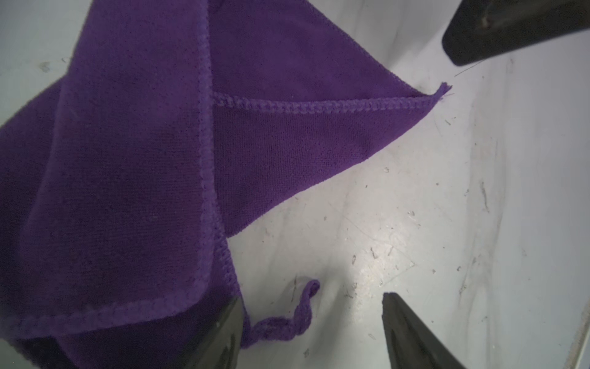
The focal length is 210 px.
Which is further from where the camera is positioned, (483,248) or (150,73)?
(483,248)

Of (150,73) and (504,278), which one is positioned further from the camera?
(504,278)

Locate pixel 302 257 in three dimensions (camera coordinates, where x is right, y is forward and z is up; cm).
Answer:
(0.0, 11.1, -3.7)

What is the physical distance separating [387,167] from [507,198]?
91 mm

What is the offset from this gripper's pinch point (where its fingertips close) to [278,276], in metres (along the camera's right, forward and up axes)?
(-0.013, 0.012, 0.006)

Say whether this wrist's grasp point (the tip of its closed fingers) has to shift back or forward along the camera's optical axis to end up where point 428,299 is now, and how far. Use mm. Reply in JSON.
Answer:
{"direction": "forward", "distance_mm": 25}

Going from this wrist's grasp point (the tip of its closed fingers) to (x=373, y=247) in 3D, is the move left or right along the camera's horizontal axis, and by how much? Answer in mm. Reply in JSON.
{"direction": "right", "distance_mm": 41}

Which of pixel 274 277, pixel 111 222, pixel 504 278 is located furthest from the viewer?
pixel 504 278

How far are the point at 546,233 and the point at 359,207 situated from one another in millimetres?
139

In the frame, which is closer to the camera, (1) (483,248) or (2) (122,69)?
(2) (122,69)

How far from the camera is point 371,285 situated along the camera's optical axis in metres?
0.116

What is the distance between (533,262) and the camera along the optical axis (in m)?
0.137

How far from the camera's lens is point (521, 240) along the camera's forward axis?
0.138 m

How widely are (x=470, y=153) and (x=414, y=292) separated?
9.5cm

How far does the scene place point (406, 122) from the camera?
0.129 m

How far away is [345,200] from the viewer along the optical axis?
120mm

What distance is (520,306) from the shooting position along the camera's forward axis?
0.131 metres

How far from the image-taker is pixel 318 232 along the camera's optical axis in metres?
0.114

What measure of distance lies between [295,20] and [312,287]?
14.7 centimetres

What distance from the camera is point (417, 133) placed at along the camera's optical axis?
0.135 meters

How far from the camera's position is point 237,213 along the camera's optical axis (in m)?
0.108

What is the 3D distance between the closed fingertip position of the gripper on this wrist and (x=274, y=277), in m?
0.019

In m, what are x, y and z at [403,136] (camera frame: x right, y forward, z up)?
(0.065, 0.133, 0.029)

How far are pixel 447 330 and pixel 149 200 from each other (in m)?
0.170

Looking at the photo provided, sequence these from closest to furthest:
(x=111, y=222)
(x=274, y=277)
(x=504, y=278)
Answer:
(x=111, y=222)
(x=274, y=277)
(x=504, y=278)

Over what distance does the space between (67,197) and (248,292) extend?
8.2cm

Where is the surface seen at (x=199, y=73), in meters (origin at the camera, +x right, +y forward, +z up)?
(-0.049, 0.098, 0.050)
